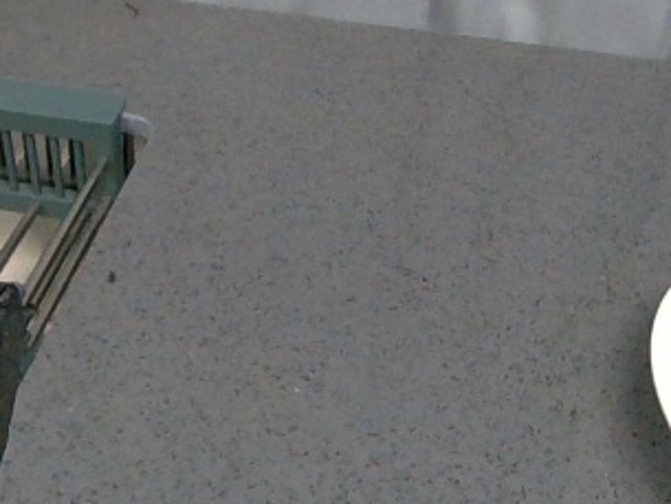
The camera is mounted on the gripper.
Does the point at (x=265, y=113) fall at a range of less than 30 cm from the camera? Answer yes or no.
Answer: No.
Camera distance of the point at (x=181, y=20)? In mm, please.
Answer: Estimated at 692 mm.
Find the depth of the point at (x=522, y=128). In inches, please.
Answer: Around 23.7 in.
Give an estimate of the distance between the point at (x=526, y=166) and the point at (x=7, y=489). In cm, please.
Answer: About 36.2 cm.
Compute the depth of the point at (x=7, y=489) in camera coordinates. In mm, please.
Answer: About 353 mm from the camera.
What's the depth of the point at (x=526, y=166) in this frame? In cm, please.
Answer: Close to 56.6 cm.
